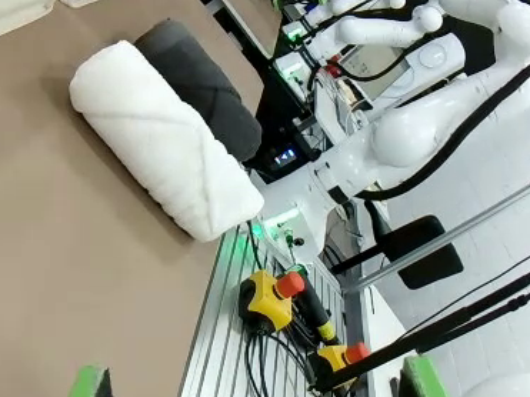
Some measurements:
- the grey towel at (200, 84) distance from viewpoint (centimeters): 61.6
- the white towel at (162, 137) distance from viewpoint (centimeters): 45.9
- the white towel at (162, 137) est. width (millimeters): 85
